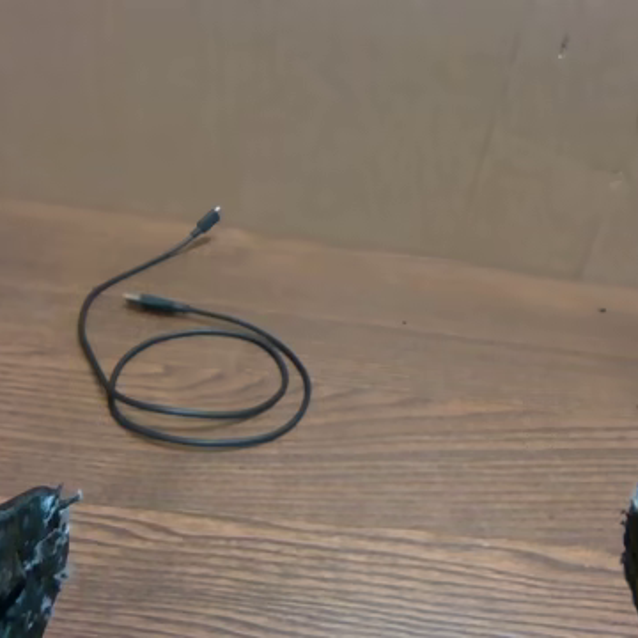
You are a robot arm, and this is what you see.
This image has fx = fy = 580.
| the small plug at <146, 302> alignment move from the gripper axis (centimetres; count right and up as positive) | (-16.1, -11.1) |
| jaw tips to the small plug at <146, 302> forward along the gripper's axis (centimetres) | 33.4 |
